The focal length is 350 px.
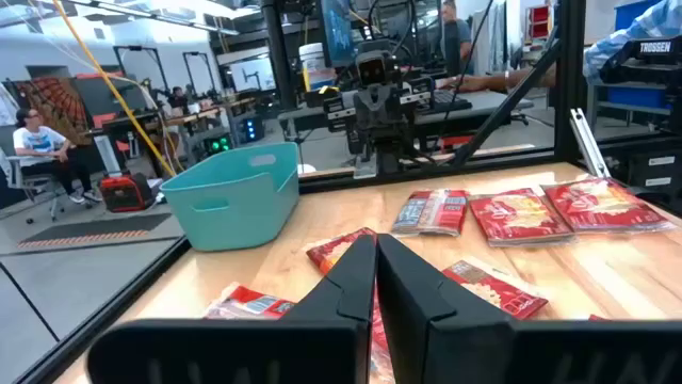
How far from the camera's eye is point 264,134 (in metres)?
5.112

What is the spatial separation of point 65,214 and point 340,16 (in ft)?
14.529

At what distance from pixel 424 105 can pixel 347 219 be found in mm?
235

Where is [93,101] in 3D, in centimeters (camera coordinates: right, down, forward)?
(-296.1, -110.5, 403.7)

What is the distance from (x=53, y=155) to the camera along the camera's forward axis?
3822mm

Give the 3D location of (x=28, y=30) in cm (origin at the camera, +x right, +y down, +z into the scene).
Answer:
(-418.0, -218.5, 453.9)

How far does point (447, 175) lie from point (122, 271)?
254.2 cm

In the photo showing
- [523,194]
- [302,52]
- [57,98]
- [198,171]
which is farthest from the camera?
[57,98]

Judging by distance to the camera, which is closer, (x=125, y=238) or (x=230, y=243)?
(x=230, y=243)

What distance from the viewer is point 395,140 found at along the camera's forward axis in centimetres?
74.1

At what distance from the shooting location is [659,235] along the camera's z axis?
1.362 feet

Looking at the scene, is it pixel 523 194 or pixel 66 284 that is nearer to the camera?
pixel 523 194

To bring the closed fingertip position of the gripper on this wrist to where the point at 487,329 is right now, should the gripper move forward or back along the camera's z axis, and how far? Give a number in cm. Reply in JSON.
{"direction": "back", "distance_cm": 6.8}

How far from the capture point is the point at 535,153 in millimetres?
745

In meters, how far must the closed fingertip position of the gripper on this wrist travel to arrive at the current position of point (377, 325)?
0.255

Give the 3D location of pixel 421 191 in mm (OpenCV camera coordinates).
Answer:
(146, -8, 652)

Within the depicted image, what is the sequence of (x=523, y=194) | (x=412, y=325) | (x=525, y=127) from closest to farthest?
(x=412, y=325) → (x=523, y=194) → (x=525, y=127)

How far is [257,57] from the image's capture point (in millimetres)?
4997

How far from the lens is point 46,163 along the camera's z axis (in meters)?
3.929

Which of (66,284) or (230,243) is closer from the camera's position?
(230,243)

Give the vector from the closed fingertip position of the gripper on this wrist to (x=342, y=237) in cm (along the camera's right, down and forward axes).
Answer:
(-1.2, 4.4, 41.4)

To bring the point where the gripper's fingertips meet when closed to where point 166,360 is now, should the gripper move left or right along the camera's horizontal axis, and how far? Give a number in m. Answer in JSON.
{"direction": "left", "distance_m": 0.029}

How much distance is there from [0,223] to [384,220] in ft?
17.591

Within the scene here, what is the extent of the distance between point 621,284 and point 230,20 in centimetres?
573.2

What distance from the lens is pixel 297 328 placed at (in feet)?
0.112

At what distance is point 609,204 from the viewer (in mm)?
474

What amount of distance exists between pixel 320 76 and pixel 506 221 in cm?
97.4
